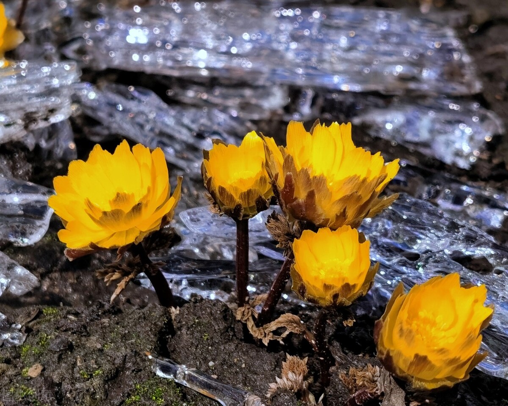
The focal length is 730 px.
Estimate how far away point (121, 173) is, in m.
0.21
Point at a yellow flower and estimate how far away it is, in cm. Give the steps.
Position in the image: (328, 176)
Opposite edges: (266, 152), (393, 200)
Apparent span = √((393 - 266)² + (200 - 152)²) = 136 px
Real span ≈ 3.7 cm
Depth = focal length · real span / apparent span = 730 · 3.7 / 136 = 19.9 cm
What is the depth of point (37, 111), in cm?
31.0
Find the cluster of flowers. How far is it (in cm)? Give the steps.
Position in the image: (314, 249)
Opposite edges: (92, 152), (491, 314)
Apparent span = √((491 - 92)² + (314 - 152)²) = 431 px
Real span ≈ 11.7 cm
Depth = focal length · real span / apparent span = 730 · 11.7 / 431 = 19.8 cm
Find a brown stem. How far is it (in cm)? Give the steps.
Position in the image: (242, 261)
Opposite edges: (241, 306), (242, 220)
Apparent span = √((242 - 241)² + (306 - 220)²) = 86 px
Real span ≈ 2.7 cm
Depth = focal length · real span / apparent span = 730 · 2.7 / 86 = 22.9 cm
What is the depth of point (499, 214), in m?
0.32
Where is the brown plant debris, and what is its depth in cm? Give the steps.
Position in the image: (271, 327)
Opposite edges: (236, 313), (310, 334)
Apparent span = √((310 - 236)² + (334 - 313)²) = 77 px
Real span ≈ 2.4 cm
Depth = focal length · real span / apparent span = 730 · 2.4 / 77 = 22.8 cm
